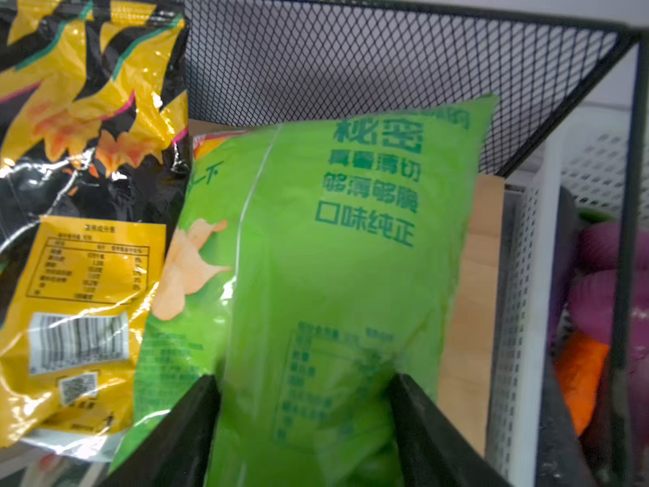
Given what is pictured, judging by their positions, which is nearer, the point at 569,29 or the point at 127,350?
the point at 569,29

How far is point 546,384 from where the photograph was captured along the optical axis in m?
0.239

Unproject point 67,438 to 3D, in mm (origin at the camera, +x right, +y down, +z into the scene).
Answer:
(-120, 85, 120)

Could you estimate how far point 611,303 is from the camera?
9.53 inches

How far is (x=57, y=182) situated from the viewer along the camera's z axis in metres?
0.118

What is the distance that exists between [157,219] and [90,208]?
32mm

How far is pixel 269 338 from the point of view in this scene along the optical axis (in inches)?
3.23

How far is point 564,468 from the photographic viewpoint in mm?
219

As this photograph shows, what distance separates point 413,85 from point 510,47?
0.039m

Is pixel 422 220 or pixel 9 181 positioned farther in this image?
pixel 9 181

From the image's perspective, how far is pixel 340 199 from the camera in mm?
85

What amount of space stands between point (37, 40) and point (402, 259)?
17.9cm

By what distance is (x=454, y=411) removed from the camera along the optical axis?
144 millimetres

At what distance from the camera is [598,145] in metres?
0.276

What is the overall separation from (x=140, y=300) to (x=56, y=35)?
0.119 m

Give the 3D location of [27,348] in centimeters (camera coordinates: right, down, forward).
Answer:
(-13.5, 4.5, 11.5)

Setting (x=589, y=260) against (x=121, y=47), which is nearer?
(x=121, y=47)

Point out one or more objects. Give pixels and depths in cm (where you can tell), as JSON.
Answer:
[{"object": "green snack bag", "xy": [331, 253], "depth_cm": 8.4}, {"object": "black-and-yellow zigzag snack bag", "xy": [57, 168], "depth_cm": 11.7}, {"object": "black mesh rack", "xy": [373, 55]}]
